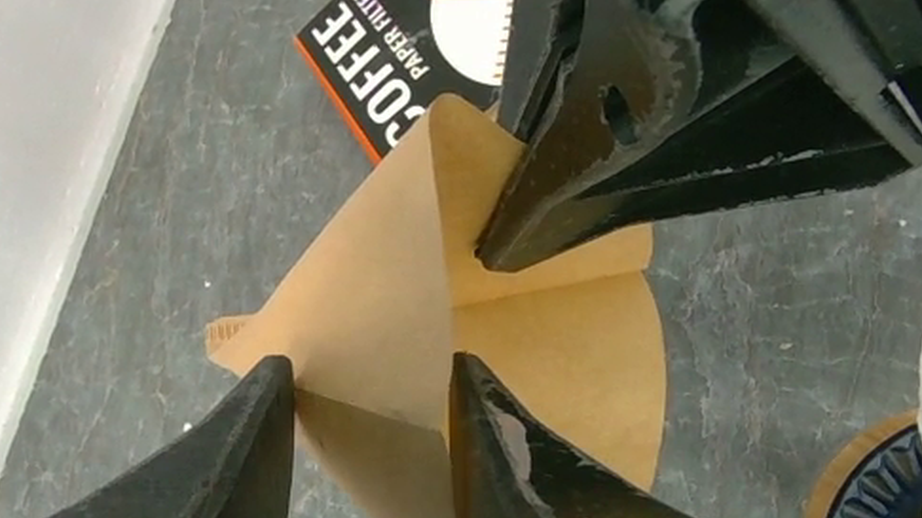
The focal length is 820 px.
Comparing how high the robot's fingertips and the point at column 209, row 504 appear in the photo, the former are higher.
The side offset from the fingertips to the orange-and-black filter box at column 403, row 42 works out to 0.7 in right.
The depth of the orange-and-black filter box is 18.3 in.
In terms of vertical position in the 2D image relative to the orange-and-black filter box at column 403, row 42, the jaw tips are further down.
